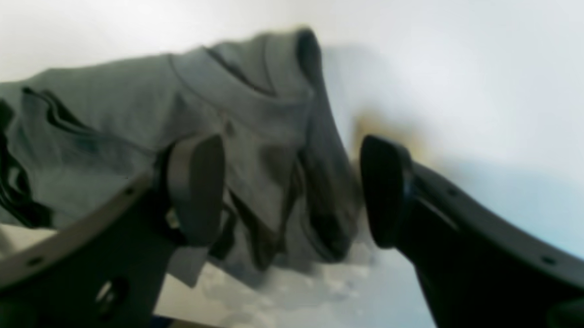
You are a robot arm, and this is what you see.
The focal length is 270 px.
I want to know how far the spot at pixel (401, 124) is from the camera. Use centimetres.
15.7 centimetres
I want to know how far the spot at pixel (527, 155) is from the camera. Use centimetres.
14.6 centimetres
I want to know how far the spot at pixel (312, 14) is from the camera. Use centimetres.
15.0 centimetres
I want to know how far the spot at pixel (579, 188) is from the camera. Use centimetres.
14.3 centimetres
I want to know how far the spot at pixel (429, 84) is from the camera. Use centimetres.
14.7 centimetres
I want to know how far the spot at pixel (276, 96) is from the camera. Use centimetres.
12.0 centimetres
